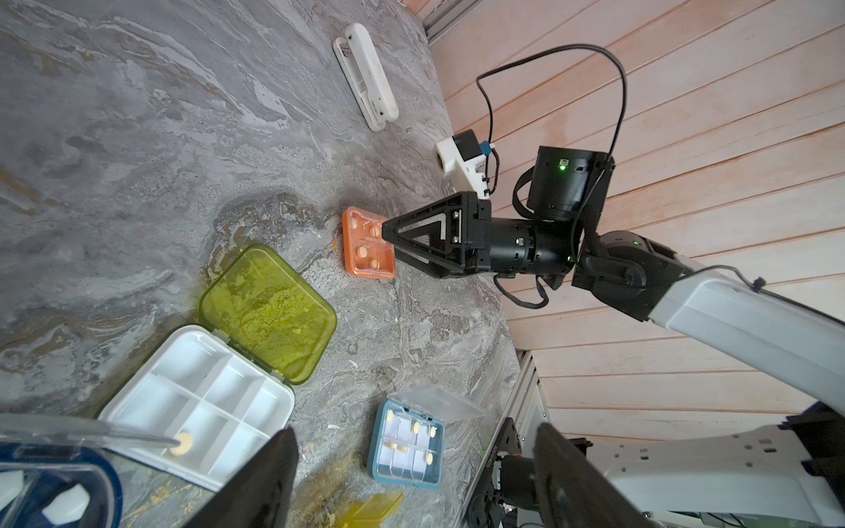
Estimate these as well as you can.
**What forward advance puts the fingertips level with the white oblong bar located at x=365, y=75?**
About 35.1 centimeters

**how far left or right do the fingers have to go to be in line with the white oblong bar located at x=365, y=75**
Left by 5.8 centimeters

